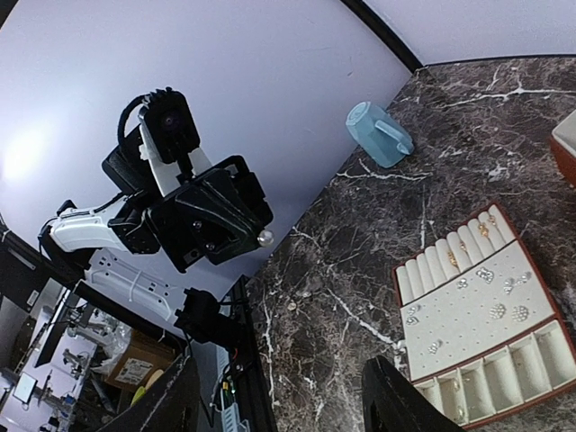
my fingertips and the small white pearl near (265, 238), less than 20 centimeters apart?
yes
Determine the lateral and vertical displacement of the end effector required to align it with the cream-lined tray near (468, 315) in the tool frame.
right: 18 centimeters, down: 10 centimeters
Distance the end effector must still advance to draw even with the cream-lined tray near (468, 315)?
~12 centimeters
